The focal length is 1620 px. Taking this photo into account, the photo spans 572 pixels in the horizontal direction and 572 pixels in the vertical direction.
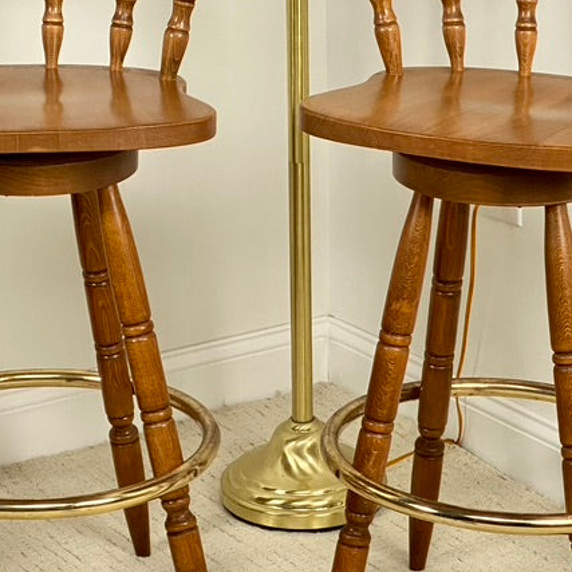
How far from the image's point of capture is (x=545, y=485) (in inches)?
98.2

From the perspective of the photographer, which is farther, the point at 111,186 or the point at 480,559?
the point at 480,559

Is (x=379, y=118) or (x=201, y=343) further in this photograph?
(x=201, y=343)

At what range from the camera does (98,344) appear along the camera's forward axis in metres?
2.11

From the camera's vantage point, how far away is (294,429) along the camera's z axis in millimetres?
2465

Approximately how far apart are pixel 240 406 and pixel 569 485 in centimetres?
106

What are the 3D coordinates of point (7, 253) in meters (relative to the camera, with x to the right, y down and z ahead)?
(-0.44, -0.05, 2.56)

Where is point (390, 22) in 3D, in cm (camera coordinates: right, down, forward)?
(13, -33, 203)

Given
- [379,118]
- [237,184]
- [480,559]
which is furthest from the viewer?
[237,184]

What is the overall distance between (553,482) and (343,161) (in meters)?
0.69

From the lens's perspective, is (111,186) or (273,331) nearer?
(111,186)

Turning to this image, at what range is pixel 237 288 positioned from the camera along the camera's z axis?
282 cm

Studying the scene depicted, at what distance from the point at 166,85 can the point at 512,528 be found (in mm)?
686

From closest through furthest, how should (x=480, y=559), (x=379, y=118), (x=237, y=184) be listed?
(x=379, y=118) < (x=480, y=559) < (x=237, y=184)

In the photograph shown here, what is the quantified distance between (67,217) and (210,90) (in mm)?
322

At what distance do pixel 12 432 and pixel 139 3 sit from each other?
2.35 ft

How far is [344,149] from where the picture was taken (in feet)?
9.28

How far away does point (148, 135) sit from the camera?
5.85 ft

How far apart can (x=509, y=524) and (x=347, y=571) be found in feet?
0.81

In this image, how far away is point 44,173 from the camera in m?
1.84

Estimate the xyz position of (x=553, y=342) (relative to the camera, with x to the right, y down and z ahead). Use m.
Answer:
(0.30, 0.06, 1.81)

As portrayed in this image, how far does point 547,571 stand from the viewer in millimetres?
2275

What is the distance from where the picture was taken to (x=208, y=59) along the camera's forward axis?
267 cm
